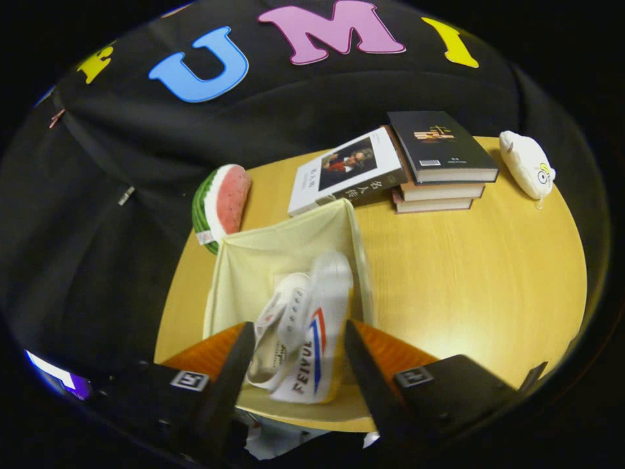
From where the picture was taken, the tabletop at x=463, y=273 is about 303 mm away.
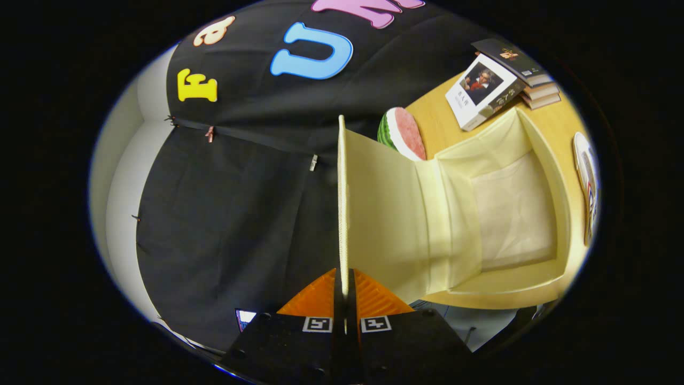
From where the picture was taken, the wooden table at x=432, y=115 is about 522 mm away.
